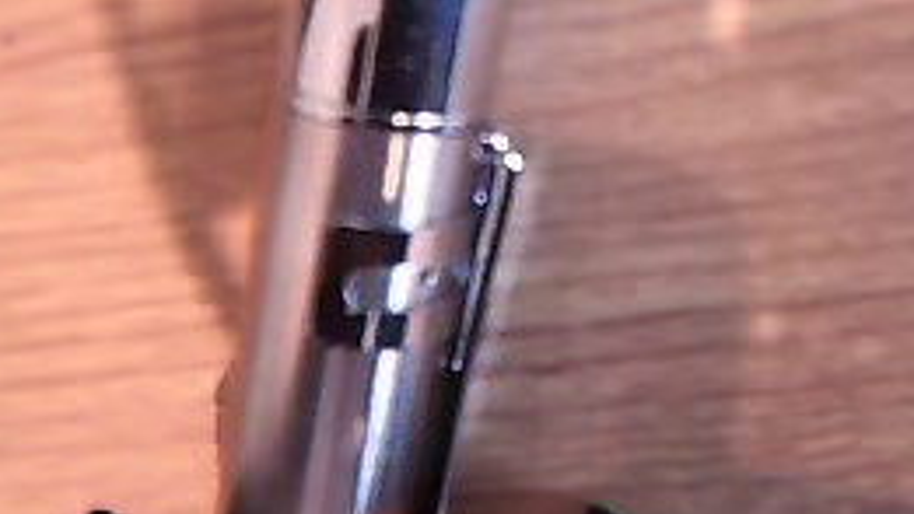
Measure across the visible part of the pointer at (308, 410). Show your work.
True size ≈ 2.0 cm
Endpoints: (224, 396), (459, 436)
Size in the image = √((459 − 224)² + (436 − 396)²) = 238 px
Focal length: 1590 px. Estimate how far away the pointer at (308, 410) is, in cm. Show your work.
Depth = focal length × true size ÷ size in the image = 1590 × 2.0 ÷ 238 = 13.4 cm
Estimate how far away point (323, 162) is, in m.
0.116
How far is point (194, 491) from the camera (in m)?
0.150
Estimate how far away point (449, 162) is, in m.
0.116
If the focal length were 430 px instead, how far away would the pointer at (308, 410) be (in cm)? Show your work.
Depth = focal length × true size ÷ size in the image = 430 × 2.0 ÷ 238 = 3.6 cm
